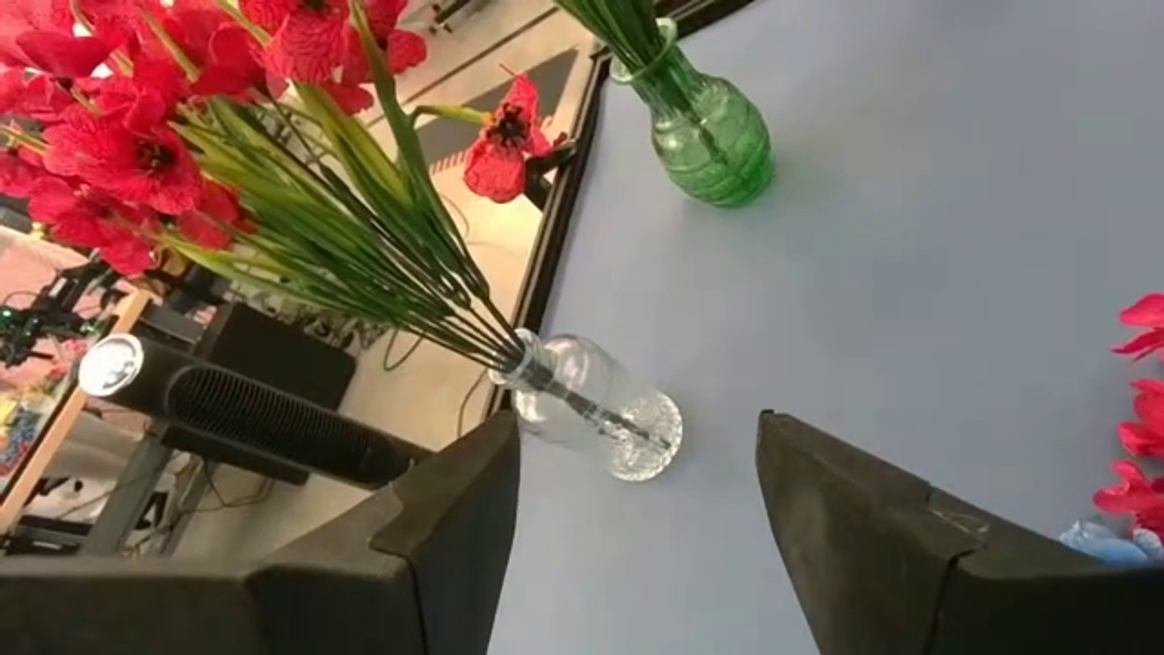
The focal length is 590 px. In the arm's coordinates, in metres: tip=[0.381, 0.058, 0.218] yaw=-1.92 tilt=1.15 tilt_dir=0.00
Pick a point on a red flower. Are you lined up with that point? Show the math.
Red flower: pixel (511, 139)
Going straight down, the gripper lands at: (930, 640)
Error right in the image ≈ -0.014 m
Error up in the image ≈ 0.075 m
Image right, in the arm's axes = (cos(yaw), sin(yaw)) = (cos(-1.92), sin(-1.92)) = (-0.342, -0.940)
Image up, in the arm's axes = (-sin(yaw), cos(yaw)) = (0.940, -0.342)
Move = error right * image right + error up * image up = -0.014 * (-0.342, -0.940) + 0.075 * (0.940, -0.342) = (0.075, -0.012) m
New position = tip + move = (0.381, 0.058) + (0.075, -0.012) = (0.456, 0.046) m
Distance to move = sqrt(0.075^2 + (-0.012)^2) = 0.076 m
Lined up (within 0.02 m)? 0.076 >= 0.02, so no
